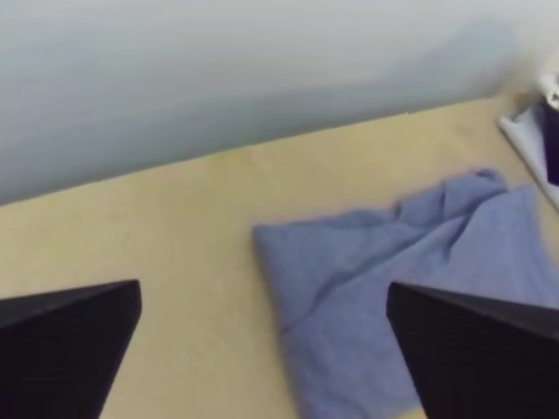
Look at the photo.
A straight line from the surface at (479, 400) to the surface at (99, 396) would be 8 centimeters long.
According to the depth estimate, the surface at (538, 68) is 87 centimeters from the camera.
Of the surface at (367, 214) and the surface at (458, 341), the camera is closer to the surface at (458, 341).
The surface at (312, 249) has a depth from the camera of 35 centimeters.
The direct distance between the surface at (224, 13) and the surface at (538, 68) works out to 87 centimeters.
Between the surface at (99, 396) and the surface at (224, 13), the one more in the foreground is the surface at (99, 396).
